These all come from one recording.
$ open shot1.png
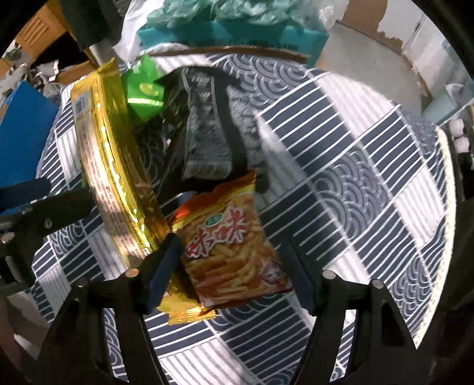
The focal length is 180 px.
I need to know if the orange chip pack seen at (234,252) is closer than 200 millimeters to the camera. yes
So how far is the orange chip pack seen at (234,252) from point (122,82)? 151 millimeters
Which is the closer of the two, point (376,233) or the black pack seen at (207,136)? the black pack seen at (207,136)
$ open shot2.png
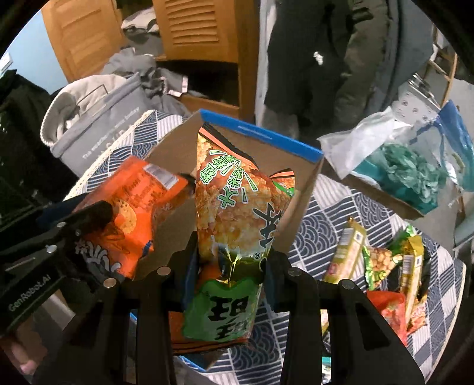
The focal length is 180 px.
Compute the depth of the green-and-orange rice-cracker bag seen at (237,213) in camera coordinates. 90 millimeters
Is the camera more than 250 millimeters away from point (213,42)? yes
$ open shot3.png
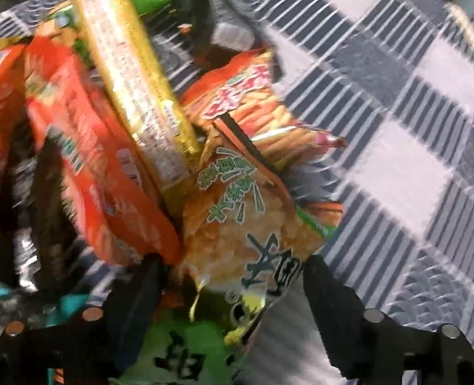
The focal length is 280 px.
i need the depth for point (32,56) 109 millimeters
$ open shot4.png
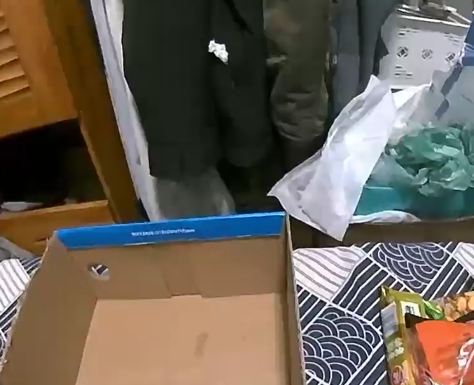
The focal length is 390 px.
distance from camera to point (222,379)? 325 millimeters
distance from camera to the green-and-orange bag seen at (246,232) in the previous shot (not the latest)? 97 millimeters
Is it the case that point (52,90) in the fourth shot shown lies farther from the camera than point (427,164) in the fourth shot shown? yes
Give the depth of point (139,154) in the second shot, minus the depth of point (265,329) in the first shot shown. 282 millimeters
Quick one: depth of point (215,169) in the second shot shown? 101 millimeters
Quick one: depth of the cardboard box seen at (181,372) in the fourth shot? 334 millimeters
